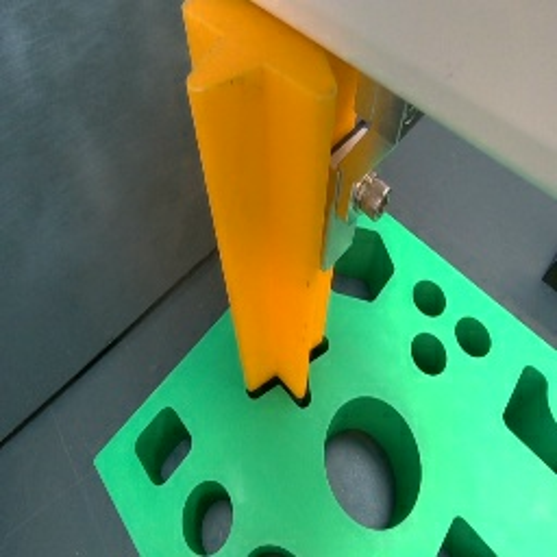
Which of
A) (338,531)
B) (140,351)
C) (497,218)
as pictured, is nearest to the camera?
(338,531)

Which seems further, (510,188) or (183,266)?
(510,188)

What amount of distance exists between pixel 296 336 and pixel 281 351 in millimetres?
21

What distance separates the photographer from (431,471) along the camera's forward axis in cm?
18.3

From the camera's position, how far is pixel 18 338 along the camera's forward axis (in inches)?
9.45

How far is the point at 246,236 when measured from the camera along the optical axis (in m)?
0.12

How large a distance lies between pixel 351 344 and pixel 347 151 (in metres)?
0.13

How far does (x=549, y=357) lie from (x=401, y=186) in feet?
0.58

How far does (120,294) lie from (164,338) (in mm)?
43

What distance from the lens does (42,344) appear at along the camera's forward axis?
24.6 cm

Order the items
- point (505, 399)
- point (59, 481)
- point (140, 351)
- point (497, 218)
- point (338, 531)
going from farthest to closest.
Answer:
point (497, 218) → point (140, 351) → point (59, 481) → point (505, 399) → point (338, 531)

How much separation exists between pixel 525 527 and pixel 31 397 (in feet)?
1.03

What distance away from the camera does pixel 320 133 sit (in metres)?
0.09

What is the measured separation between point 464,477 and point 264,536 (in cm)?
10.9

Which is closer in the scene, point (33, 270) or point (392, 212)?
point (33, 270)

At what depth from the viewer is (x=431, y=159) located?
0.36 metres

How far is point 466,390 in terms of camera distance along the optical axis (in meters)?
0.20

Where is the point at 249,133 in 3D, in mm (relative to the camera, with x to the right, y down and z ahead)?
(-6, -31, 96)

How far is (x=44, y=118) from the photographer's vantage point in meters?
0.24

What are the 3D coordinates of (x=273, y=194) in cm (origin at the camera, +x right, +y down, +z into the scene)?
(0.0, -2.1, 11.3)

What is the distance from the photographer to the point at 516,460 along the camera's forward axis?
0.604 ft

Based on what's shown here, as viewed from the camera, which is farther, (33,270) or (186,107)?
(186,107)

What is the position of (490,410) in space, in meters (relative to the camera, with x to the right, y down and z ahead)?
(0.127, 0.056, 0.196)
